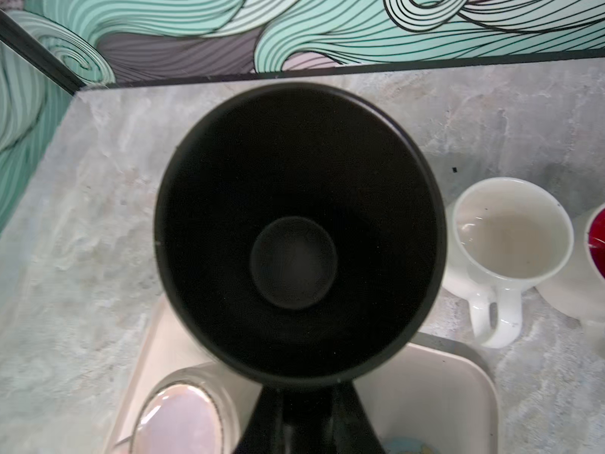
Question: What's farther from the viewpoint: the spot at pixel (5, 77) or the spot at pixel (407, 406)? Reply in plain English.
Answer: It would be the spot at pixel (5, 77).

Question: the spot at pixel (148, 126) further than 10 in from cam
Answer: Yes.

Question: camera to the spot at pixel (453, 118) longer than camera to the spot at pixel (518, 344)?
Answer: Yes.

